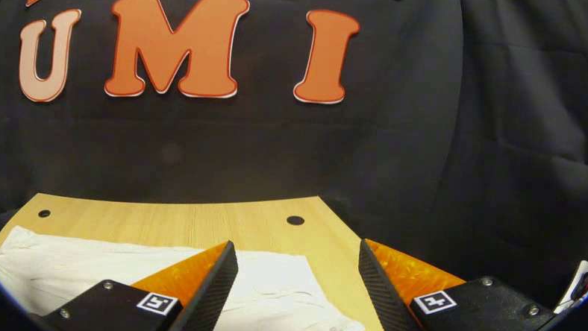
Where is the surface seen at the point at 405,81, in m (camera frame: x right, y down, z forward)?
(0.392, -0.323, 0.720)

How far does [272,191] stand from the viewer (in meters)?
0.790

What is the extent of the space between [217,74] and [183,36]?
0.147m

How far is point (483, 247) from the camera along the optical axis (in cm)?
60.4

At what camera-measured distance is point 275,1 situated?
49.2cm

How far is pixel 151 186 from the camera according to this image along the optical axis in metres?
0.626

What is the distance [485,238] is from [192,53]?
3.709 feet

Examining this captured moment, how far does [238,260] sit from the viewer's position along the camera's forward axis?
1.596ft

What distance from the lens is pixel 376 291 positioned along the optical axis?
4.10 inches

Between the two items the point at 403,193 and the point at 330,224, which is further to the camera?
the point at 403,193

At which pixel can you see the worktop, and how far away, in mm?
[174, 221], 600 mm

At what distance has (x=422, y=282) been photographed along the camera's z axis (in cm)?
8.7

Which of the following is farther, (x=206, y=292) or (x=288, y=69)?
(x=288, y=69)

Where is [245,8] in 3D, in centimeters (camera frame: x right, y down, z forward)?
(-12.6, -45.2, 47.9)

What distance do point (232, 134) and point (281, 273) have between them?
43.5 centimetres

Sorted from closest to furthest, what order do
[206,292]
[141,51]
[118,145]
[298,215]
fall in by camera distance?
[206,292]
[141,51]
[118,145]
[298,215]

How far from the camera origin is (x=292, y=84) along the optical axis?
62.9 centimetres

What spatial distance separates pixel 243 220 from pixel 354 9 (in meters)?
0.800
